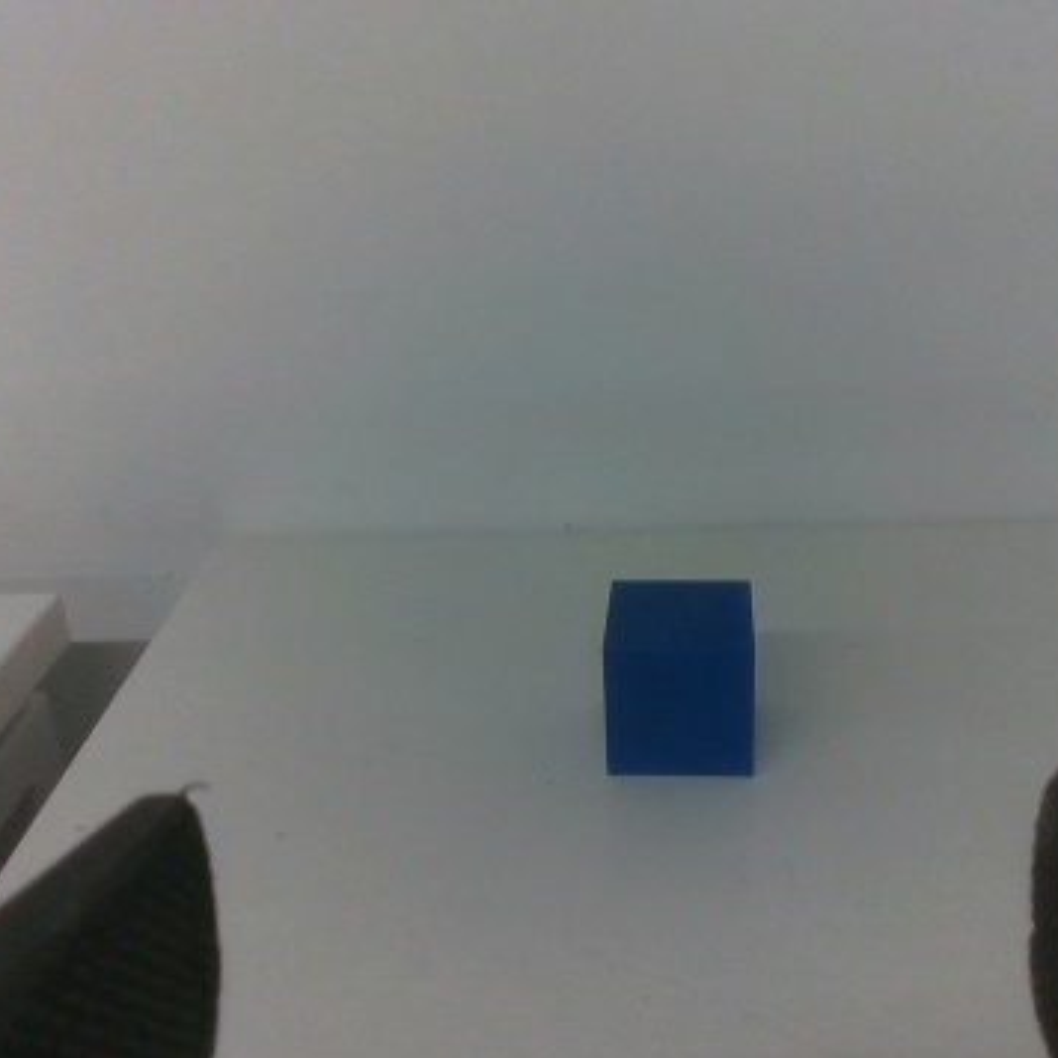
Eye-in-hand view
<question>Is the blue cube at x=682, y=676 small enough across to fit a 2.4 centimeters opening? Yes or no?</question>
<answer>no</answer>
